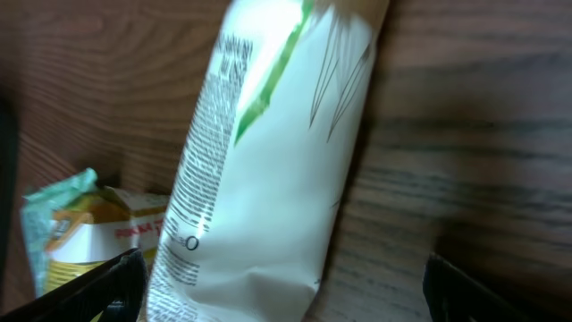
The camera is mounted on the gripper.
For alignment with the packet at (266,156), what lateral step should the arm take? From here, 0.5 centimetres to the left.
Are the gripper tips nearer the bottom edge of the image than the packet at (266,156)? Yes.
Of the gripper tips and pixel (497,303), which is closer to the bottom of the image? Pixel (497,303) is nearer the bottom of the image than the gripper tips.
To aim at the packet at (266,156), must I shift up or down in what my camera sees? Up, as the camera sees it.
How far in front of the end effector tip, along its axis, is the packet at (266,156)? Approx. 0.9 centimetres.
